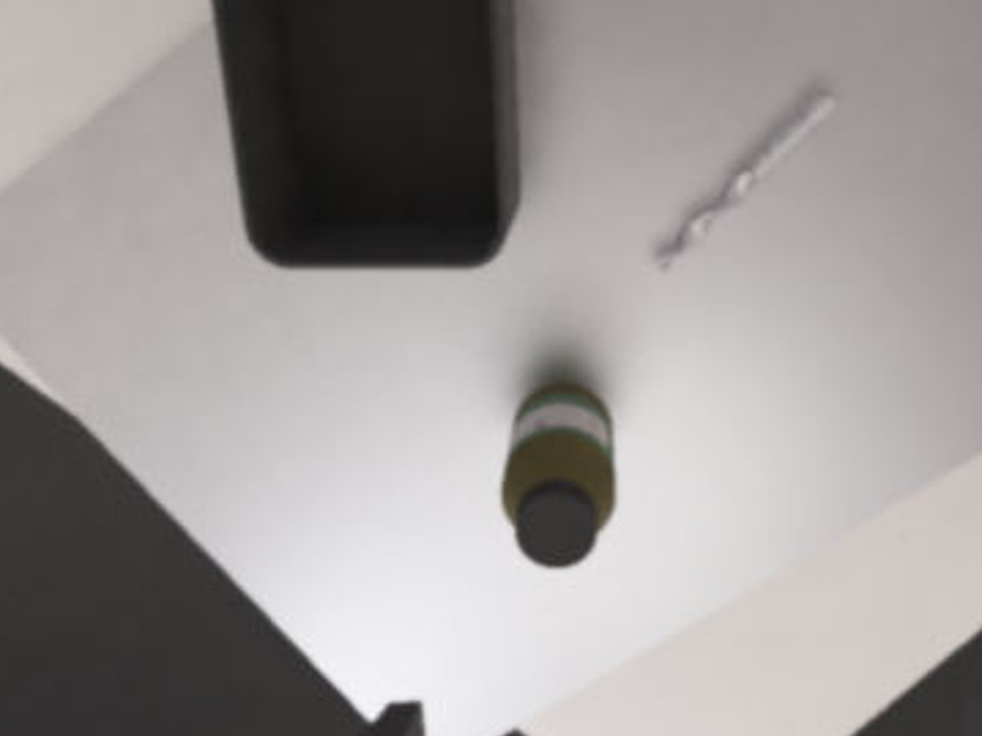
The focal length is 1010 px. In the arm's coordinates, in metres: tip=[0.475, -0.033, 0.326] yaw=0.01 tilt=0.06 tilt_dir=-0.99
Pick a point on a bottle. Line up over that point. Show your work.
Bottle: at (559, 474)
Going straight down, the gripper lands at: (627, 282)
Gap right in the image ~ -0.029 m
Gap up in the image ~ -0.052 m
Image right, in the arm's axes = (cos(yaw), sin(yaw)) = (cos(0.01), sin(0.01)) = (1.000, 0.010)
Image up, in the arm's axes = (-sin(yaw), cos(yaw)) = (-0.010, 1.000)
Move = gap right * image right + gap up * image up = -0.029 * (1.000, 0.010) + (-0.052) * (-0.010, 1.000) = (-0.028, -0.052) m
Target = tip + move = (0.475, -0.033) + (-0.028, -0.052) = (0.447, -0.085) m
Distance to move = sqrt((-0.028)**2 + (-0.052)**2) = 0.059 m
Lined up to begin with (within 0.02 m)? 0.059 >= 0.02, so no
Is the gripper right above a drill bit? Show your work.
Drill bit: at (753, 173)
Going straight down, the gripper lands at: (627, 282)
Gap right in the image ~ 0.049 m
Gap up in the image ~ 0.045 m
Image right, in the arm's axes = (cos(yaw), sin(yaw)) = (cos(0.01), sin(0.01)) = (1.000, 0.010)
Image up, in the arm's axes = (-sin(yaw), cos(yaw)) = (-0.010, 1.000)
Move = gap right * image right + gap up * image up = 0.049 * (1.000, 0.010) + 0.045 * (-0.010, 1.000) = (0.049, 0.045) m
Target = tip + move = (0.475, -0.033) + (0.049, 0.045) = (0.524, 0.012) m
Distance to move = sqrt(0.049**2 + 0.045**2) = 0.067 m
Lined up (within 0.02 m)? 0.067 >= 0.02, so no
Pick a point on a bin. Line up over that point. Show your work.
Bin: at (367, 77)
Going straight down, the gripper lands at: (627, 282)
Gap right in the image ~ -0.099 m
Gap up in the image ~ 0.080 m
Image right, in the arm's axes = (cos(yaw), sin(yaw)) = (cos(0.01), sin(0.01)) = (1.000, 0.010)
Image up, in the arm's axes = (-sin(yaw), cos(yaw)) = (-0.010, 1.000)
Move = gap right * image right + gap up * image up = -0.099 * (1.000, 0.010) + 0.080 * (-0.010, 1.000) = (-0.100, 0.079) m
Target = tip + move = (0.475, -0.033) + (-0.100, 0.079) = (0.375, 0.046) m
Distance to move = sqrt((-0.100)**2 + 0.079**2) = 0.127 m
Lined up to begin with (within 0.02 m)? 0.127 >= 0.02, so no
